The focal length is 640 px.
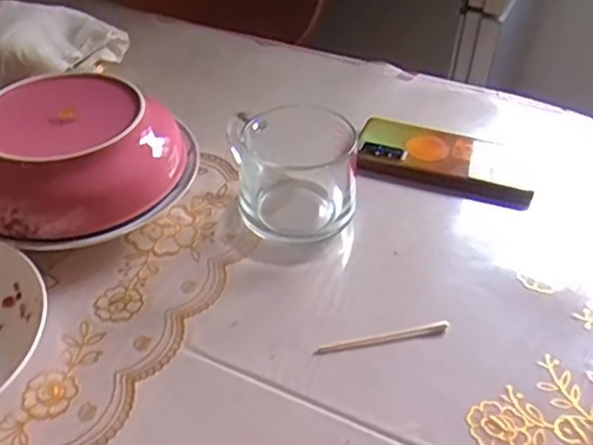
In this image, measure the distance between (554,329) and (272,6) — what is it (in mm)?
966

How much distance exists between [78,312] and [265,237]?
0.150 m

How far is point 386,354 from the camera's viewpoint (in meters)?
0.427

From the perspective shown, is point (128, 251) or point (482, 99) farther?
point (482, 99)

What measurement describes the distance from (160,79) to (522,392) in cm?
54.3

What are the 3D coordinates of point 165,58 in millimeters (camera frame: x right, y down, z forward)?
(-161, -200, 778)

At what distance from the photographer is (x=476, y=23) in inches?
45.73

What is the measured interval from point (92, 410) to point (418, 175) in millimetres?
338

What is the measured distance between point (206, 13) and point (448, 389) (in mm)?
1197

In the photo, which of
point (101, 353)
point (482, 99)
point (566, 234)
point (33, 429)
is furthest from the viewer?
point (566, 234)

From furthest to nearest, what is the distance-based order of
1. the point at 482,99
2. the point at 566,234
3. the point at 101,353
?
1. the point at 566,234
2. the point at 482,99
3. the point at 101,353

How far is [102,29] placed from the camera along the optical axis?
2.140 feet

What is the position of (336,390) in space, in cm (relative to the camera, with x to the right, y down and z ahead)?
(2.5, 10.6, 40.4)

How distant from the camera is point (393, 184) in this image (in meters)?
0.569

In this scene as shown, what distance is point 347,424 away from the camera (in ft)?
1.277

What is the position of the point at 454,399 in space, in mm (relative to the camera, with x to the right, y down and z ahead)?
(100, 112, 408)

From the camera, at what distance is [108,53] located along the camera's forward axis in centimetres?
65.4

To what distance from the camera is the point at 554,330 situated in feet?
1.465

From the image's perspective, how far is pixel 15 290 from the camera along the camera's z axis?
0.444m

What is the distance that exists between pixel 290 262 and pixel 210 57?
0.353 metres

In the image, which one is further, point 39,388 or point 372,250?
point 372,250

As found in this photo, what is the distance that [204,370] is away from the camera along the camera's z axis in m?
0.416
